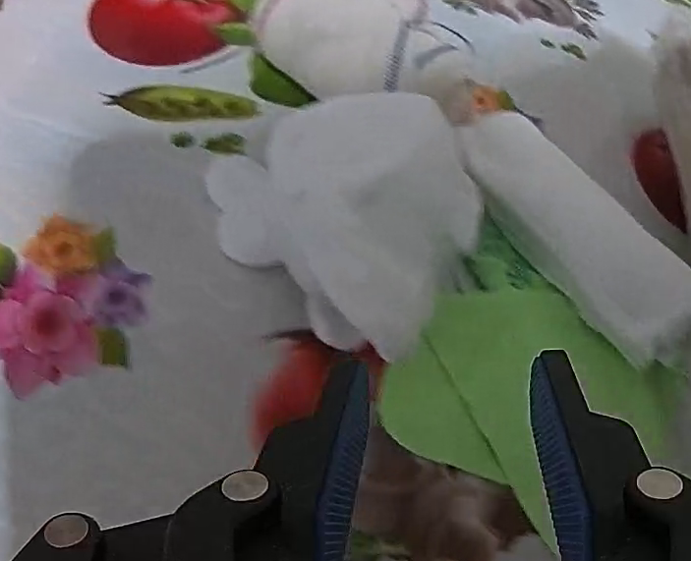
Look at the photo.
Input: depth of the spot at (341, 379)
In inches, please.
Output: Approximately 4.5 inches.
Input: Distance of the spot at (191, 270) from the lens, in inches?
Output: Approximately 6.8 inches.
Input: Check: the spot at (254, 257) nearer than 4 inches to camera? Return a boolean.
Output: false
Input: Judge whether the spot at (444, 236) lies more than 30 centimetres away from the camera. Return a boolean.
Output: false
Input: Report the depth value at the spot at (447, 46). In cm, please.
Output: It's roughly 18.2 centimetres from the lens.
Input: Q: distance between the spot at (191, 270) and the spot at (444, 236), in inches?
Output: Somewhere around 2.9 inches.
